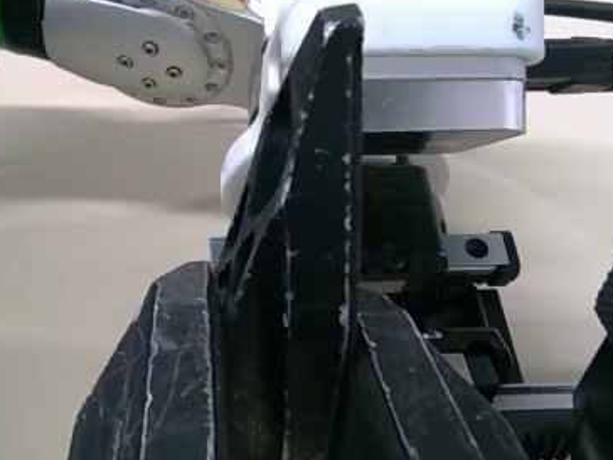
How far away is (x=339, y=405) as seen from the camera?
75 millimetres

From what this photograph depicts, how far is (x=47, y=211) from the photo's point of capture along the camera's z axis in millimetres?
248

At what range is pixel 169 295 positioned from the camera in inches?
3.04

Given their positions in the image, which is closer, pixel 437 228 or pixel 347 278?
pixel 347 278

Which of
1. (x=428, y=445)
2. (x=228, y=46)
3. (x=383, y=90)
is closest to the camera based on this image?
(x=428, y=445)

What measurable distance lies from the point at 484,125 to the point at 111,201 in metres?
0.169

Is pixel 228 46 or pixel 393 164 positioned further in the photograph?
pixel 228 46

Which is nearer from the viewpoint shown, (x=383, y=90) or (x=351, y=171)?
(x=351, y=171)

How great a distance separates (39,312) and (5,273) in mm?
24

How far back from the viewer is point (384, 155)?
0.143 m

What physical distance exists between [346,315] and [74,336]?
152mm

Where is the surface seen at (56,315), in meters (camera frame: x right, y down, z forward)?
(-0.082, 0.028, 0.208)

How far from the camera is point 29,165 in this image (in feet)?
0.883

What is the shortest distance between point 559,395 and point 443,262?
0.032 metres

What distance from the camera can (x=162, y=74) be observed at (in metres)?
0.222

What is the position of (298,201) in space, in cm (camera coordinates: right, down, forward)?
(-0.1, -0.3, 7.2)

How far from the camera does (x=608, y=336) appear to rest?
0.108 meters

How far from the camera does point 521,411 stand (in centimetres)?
12.3

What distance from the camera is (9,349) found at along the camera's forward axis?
0.644 ft

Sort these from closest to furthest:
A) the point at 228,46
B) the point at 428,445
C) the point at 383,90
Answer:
1. the point at 428,445
2. the point at 383,90
3. the point at 228,46

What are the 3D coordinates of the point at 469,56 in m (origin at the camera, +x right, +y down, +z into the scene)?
(0.029, -0.031, 0.123)

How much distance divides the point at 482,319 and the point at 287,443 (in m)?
0.075

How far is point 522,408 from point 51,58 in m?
0.185
